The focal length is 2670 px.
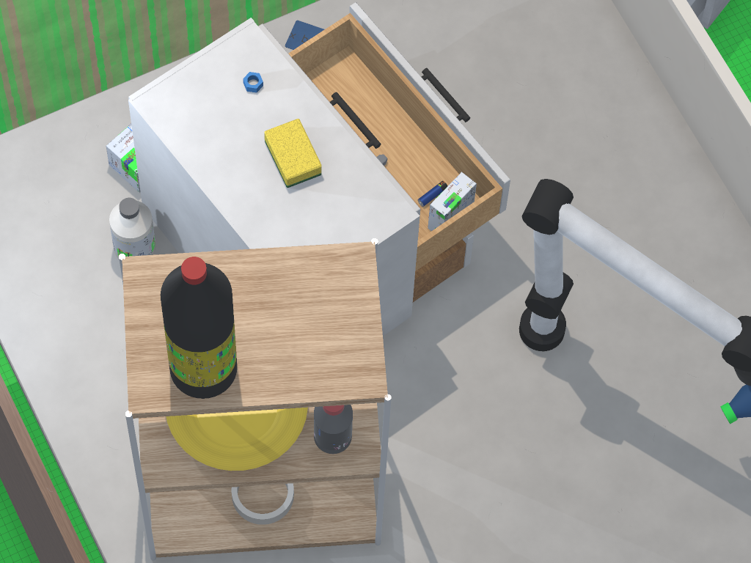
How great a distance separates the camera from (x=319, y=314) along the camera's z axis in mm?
3509

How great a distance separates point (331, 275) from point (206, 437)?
0.35m

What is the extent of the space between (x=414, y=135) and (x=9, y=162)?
65.4 centimetres

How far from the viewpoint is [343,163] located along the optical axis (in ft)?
12.65

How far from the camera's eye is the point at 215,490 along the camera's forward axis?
4.01 meters

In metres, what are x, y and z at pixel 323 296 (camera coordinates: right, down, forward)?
(-0.068, 0.020, 3.520)

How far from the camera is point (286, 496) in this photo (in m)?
4.00

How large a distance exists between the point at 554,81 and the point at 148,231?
72.4 centimetres

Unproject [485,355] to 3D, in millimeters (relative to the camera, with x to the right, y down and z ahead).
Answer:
(169, 114, 4125)

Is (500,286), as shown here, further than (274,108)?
Yes

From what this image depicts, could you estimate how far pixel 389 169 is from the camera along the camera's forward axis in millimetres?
4110

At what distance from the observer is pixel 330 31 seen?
13.494ft

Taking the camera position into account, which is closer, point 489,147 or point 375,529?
point 375,529

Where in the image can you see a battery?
(432, 193)

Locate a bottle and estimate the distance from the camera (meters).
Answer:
[333,427], 3.646 meters

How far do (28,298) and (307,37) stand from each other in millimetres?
636

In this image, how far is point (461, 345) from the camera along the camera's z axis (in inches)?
162.65

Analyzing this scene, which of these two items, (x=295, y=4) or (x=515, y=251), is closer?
(x=515, y=251)

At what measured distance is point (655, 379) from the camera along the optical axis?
162.00 inches
